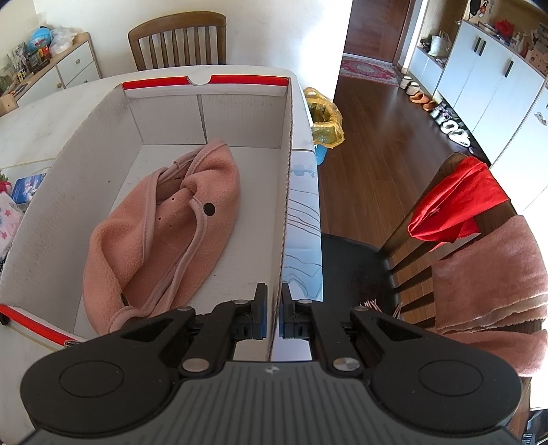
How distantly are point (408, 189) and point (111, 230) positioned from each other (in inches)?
54.79

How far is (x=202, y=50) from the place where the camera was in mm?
892

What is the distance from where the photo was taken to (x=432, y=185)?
40.4 cm

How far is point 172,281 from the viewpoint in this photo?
8.35 inches

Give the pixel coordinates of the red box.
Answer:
(287,191)

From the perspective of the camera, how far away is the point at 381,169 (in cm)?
130.3

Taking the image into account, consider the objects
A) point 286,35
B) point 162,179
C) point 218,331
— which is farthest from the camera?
point 286,35

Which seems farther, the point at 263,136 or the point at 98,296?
the point at 263,136

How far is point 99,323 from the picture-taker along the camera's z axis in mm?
148

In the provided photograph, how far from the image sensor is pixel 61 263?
18.0 centimetres

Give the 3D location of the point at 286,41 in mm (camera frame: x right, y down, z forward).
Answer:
(62, -856, 928)

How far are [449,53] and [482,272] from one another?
2.233 meters

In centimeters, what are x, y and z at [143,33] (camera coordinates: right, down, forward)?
(-54.8, -83.2, 73.4)

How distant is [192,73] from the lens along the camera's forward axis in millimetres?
434

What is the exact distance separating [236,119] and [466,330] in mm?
451

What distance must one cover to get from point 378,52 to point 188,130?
287.6 centimetres

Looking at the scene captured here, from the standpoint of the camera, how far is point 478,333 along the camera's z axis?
247 mm

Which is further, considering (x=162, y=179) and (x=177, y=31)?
(x=177, y=31)
